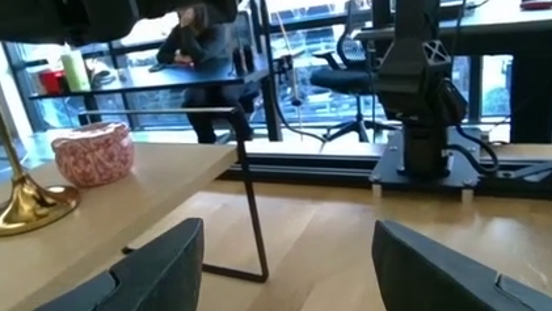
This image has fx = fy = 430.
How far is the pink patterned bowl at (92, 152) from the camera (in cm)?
34.1
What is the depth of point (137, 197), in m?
0.315
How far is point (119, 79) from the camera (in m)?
2.578
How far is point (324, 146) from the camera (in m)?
0.727
